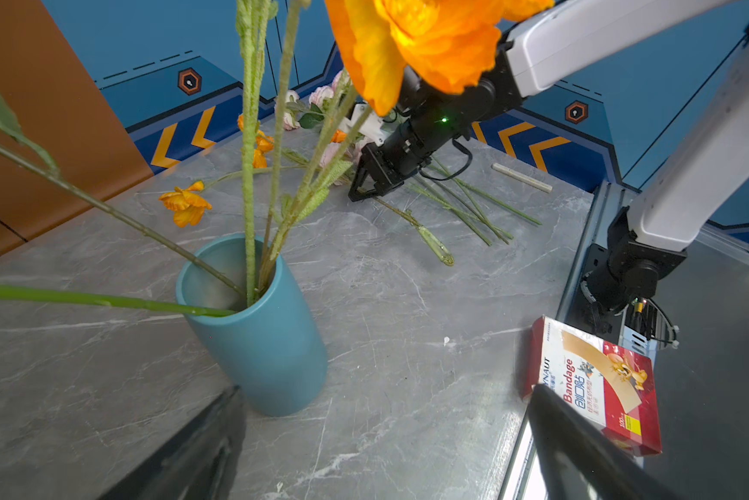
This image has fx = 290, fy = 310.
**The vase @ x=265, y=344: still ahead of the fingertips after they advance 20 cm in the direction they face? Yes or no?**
No

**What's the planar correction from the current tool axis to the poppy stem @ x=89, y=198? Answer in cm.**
Left by 17.5 cm; up by 2.9 cm

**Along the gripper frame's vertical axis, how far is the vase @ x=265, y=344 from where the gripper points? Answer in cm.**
Down by 7.6 cm

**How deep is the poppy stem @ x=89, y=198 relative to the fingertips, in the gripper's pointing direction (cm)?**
10.3 cm

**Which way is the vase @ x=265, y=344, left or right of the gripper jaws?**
Left

